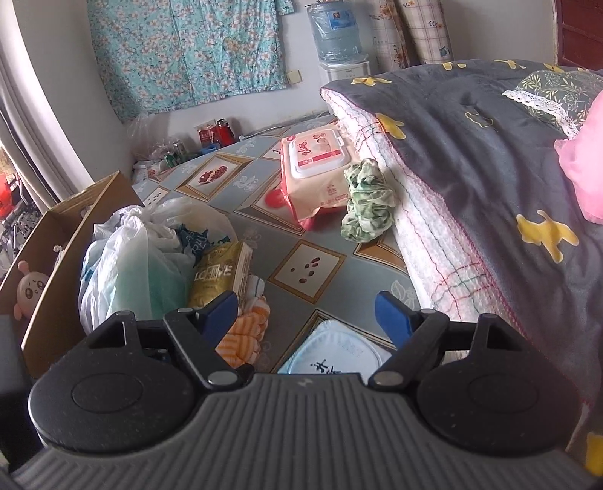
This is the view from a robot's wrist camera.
the depth at the yogurt cup at (334, 356), in mm?

177 mm

Check whether pixel (219, 186) lies at a greater depth than pixel (166, 279). (yes/no)

yes

How far is it from the yogurt cup at (334, 356) over to pixel (166, 279), in mm?

176 mm

Please tell me the depth of pixel (518, 127) as seen from the camera. I need it in mm.

345 mm

Estimate how far pixel (418, 60) lies from pixel (518, 127) in the physical scene. I need it in mm.

1502 mm

Now find how far pixel (219, 186) is from pixel (478, 342). I need it in mm.

495 mm

Please report the distance between the lens and pixel (133, 111). I need it in mm.

1574 mm

